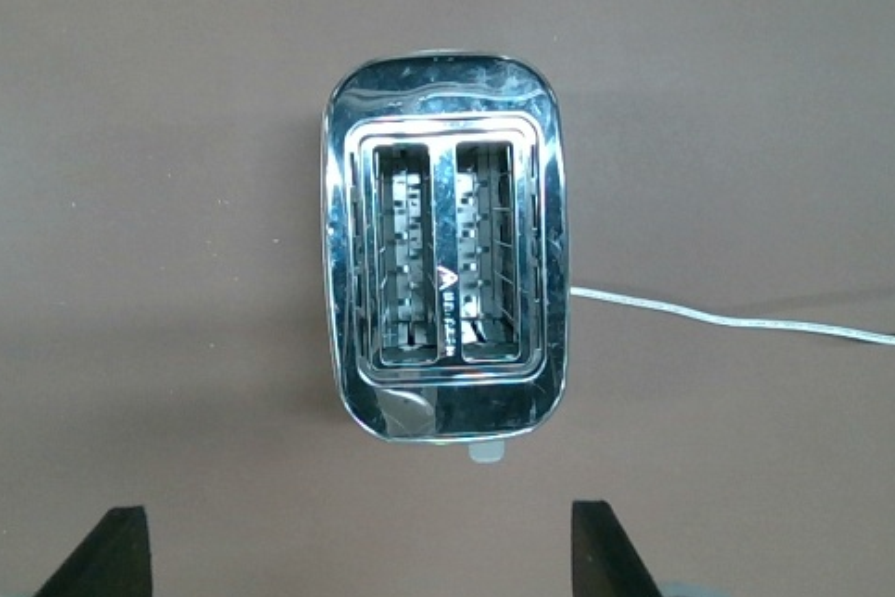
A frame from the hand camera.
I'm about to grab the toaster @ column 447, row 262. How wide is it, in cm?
I'd put it at 15 centimetres.
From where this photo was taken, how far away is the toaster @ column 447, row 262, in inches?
The depth is 18 inches.
